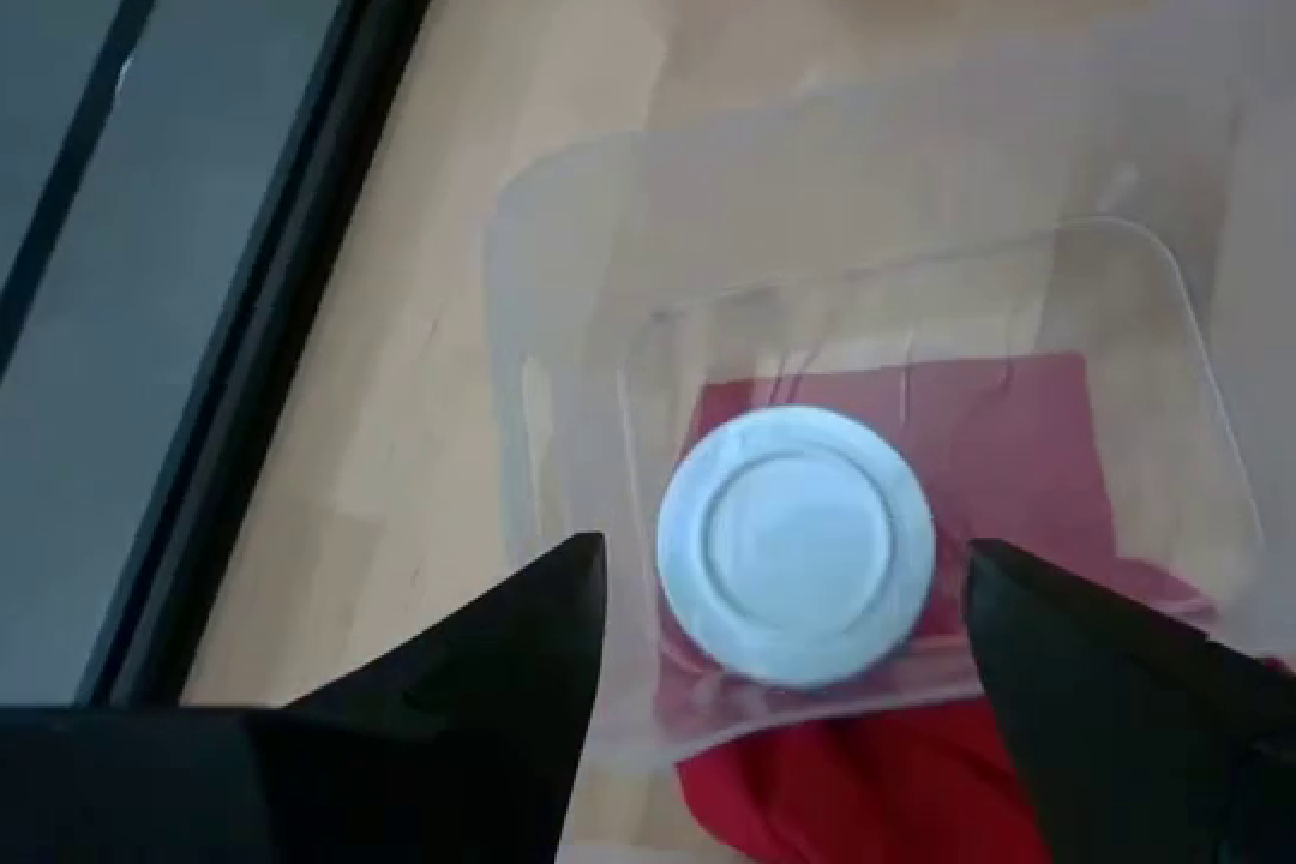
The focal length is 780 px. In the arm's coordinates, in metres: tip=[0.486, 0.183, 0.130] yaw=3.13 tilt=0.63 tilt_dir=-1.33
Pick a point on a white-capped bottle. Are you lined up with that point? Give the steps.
White-capped bottle: at (790, 546)
Spot straight below the gripper: (776, 584)
Error right in the picture ~ 0.003 m
Error up in the picture ~ 0.006 m
Picture right, in the arm's axes = (cos(yaw), sin(yaw)) = (cos(3.13), sin(3.13)) = (-1.000, 0.012)
Picture up, in the arm's axes = (-sin(yaw), cos(yaw)) = (-0.012, -1.000)
Move = error right * picture right + error up * picture up = 0.003 * (-1.000, 0.012) + 0.006 * (-0.012, -1.000) = (-0.003, -0.006) m
Target = tip + move = (0.486, 0.183) + (-0.003, -0.006) = (0.483, 0.177) m
Length of the move = sqrt((-0.003)**2 + (-0.006)**2) = 0.007 m
Lined up (within 0.02 m)? 0.007 < 0.02, so yes
